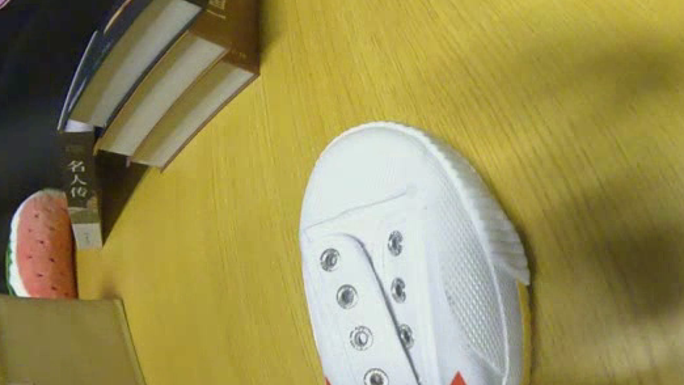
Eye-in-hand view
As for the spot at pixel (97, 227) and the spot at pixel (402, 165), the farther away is the spot at pixel (97, 227).
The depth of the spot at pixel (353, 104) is 0.268 meters.
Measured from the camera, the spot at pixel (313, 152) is 0.278 meters away.
